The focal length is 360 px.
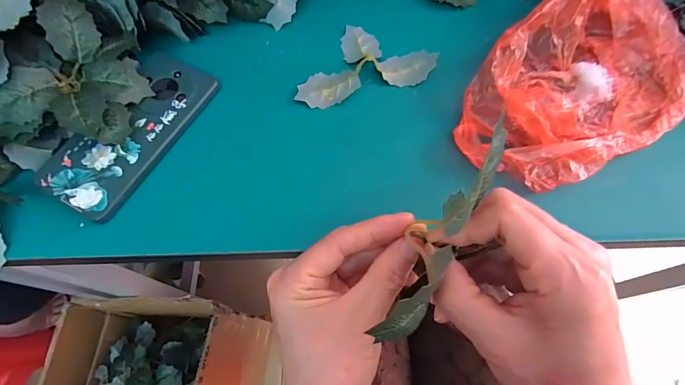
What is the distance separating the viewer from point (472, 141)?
0.305 metres

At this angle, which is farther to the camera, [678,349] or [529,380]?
[678,349]

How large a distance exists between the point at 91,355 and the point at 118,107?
0.695m

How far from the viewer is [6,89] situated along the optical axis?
289 millimetres

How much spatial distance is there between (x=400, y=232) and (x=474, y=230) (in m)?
0.040

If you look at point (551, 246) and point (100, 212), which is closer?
point (551, 246)

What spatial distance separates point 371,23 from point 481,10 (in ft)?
0.388

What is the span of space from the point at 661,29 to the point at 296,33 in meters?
0.343

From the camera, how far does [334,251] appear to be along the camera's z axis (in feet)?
0.620

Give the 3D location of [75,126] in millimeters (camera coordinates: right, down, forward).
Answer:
(-215, -53, 287)

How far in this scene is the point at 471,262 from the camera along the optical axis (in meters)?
0.193

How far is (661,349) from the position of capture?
95.5 cm

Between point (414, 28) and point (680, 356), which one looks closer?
point (414, 28)

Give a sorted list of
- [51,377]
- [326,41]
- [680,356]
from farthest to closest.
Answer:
[680,356]
[51,377]
[326,41]

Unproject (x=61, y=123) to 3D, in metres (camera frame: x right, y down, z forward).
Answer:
(-0.227, -0.055, 0.289)

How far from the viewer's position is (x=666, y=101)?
0.317 metres

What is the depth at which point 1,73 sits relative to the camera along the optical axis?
286 mm

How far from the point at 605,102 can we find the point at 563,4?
0.097m

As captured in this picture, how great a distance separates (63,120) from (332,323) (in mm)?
274

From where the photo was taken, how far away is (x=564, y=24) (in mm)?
322

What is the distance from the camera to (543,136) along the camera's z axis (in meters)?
0.289

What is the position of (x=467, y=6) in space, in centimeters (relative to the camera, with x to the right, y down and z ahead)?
(13.4, -19.9, 38.4)

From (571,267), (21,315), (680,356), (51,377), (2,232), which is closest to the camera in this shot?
(571,267)
